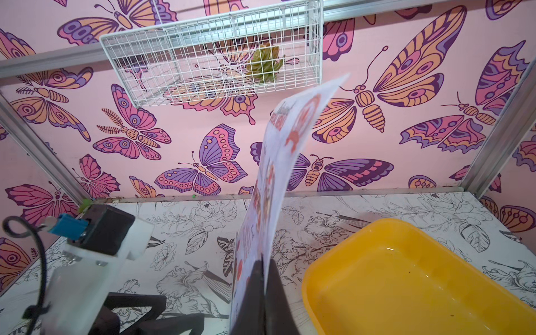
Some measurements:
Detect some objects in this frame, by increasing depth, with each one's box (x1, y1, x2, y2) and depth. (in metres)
- green artificial succulent: [246, 42, 284, 83], 0.271 m
- yellow plastic tray: [302, 219, 536, 335], 0.349 m

